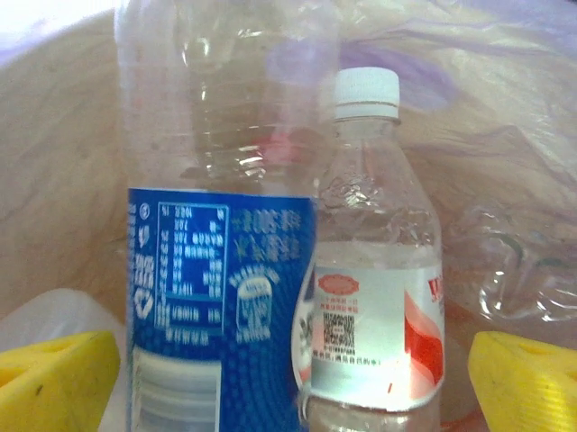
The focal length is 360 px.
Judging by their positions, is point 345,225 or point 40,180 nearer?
point 345,225

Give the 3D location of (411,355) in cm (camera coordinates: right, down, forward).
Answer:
(4.3, 4.9, 12.3)

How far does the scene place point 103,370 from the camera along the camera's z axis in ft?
0.287

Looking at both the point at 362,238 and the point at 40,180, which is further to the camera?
the point at 40,180

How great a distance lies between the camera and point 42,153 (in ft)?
0.543

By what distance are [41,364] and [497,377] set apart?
0.313 feet

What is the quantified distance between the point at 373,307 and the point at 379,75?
3.40 inches

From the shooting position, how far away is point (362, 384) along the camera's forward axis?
0.122 metres

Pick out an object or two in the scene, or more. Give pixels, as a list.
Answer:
- blue-labelled bottle [216, 270]

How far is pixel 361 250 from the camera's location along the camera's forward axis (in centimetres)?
12.8

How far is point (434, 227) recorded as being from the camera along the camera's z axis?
138 mm

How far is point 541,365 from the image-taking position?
0.068 metres

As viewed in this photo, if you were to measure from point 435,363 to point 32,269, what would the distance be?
0.204 meters

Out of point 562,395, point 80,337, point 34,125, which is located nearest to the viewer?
point 562,395

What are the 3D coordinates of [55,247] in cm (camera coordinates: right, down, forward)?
(-12.7, 1.7, 19.2)

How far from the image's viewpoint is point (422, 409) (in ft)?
0.412

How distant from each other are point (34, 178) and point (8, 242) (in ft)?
0.128

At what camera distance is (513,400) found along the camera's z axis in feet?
0.237
